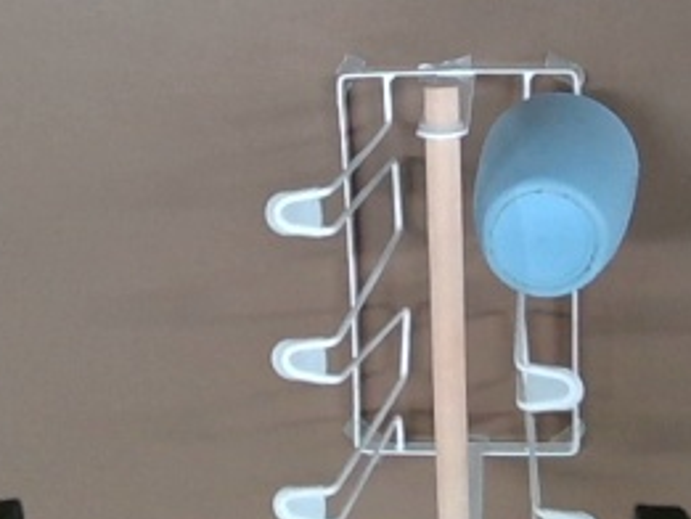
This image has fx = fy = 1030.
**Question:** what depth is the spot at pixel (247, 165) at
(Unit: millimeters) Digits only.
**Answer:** 598

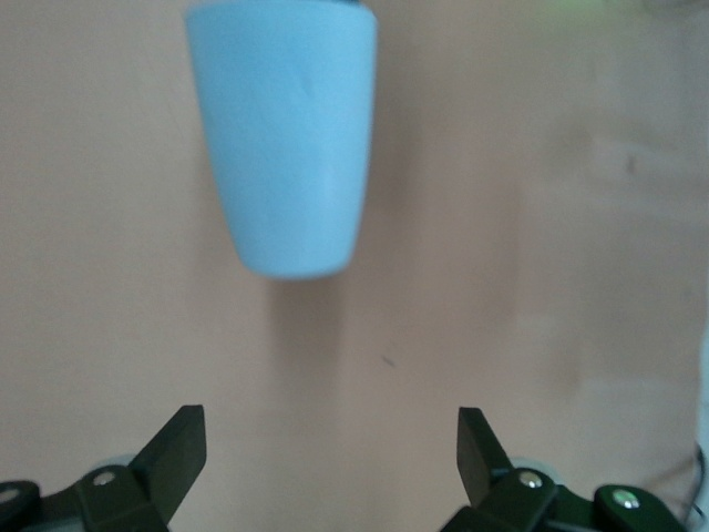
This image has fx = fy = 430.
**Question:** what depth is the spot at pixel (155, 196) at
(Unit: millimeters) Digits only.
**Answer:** 446

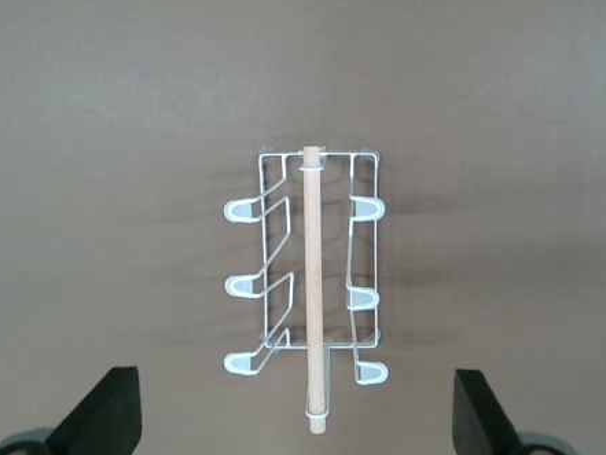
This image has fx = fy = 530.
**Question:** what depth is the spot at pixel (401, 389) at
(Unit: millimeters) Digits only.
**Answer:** 649

